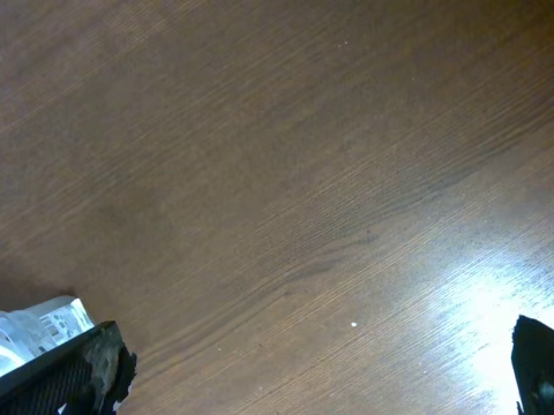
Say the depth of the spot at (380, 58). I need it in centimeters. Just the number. 35.1
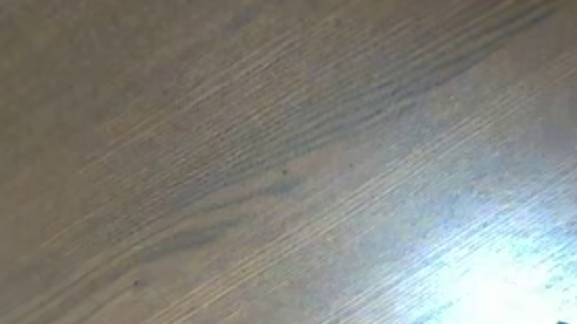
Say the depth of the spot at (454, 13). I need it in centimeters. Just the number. 38.0
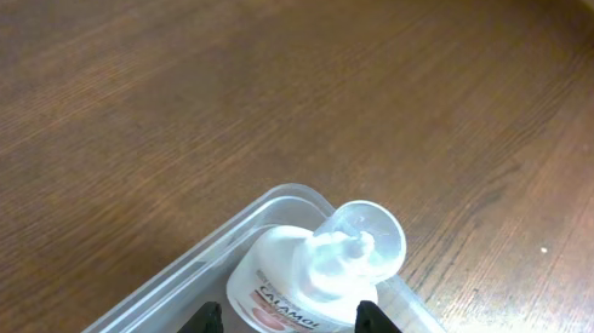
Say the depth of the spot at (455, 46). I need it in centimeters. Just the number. 45.1
